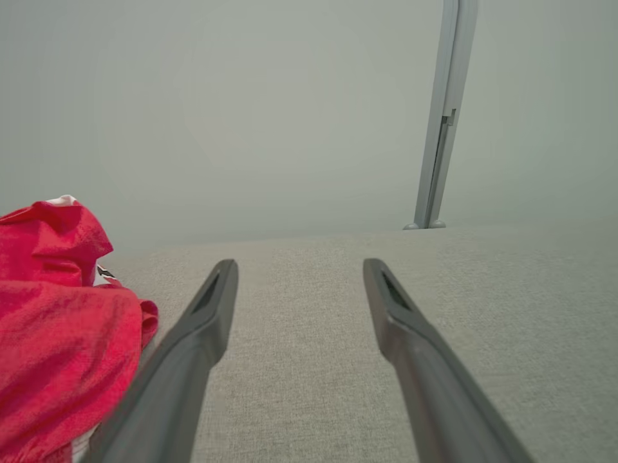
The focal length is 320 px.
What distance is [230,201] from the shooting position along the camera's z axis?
28.65 inches

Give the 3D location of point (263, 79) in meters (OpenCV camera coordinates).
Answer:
(-0.088, -0.296, 0.625)

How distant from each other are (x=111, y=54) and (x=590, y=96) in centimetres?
99.5

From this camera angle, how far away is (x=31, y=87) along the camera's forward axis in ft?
1.935

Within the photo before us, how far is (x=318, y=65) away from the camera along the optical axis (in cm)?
62.4

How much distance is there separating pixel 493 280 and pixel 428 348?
0.320m

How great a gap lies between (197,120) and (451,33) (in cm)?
52.8

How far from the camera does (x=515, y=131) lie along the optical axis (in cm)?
71.6

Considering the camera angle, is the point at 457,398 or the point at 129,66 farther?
the point at 129,66

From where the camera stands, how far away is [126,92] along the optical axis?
24.09 inches

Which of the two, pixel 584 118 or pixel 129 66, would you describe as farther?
pixel 584 118

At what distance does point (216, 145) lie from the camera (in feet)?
2.203

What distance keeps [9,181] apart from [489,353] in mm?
917

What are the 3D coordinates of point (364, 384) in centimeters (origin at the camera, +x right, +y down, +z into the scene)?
(4.1, 11.3, 22.8)

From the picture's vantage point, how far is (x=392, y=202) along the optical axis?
2.506 feet

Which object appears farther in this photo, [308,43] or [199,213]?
[199,213]

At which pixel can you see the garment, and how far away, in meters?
(6, 335), 0.169 meters

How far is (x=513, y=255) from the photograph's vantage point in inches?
15.26
